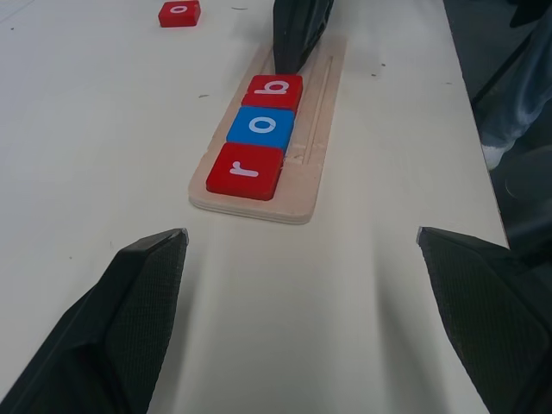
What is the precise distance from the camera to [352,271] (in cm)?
14.0

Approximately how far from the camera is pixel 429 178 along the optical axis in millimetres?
170

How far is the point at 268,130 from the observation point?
0.180 m

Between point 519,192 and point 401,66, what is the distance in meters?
0.202

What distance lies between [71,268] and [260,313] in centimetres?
8.4

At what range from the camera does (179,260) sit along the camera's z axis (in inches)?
3.98

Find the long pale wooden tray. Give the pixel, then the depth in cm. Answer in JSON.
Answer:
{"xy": [321, 130], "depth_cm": 18.7}

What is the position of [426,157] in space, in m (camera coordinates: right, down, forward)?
(0.079, -0.027, 0.179)

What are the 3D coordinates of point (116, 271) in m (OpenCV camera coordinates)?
(-0.034, 0.013, 0.072)

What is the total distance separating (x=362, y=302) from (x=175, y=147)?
12.8cm

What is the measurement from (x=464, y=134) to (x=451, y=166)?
1.16 inches

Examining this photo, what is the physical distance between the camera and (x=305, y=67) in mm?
228

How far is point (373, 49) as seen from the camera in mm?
248

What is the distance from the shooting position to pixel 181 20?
0.277 meters

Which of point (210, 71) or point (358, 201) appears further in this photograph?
point (210, 71)

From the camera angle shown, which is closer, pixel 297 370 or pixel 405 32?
pixel 297 370

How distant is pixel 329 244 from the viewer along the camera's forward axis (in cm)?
14.8
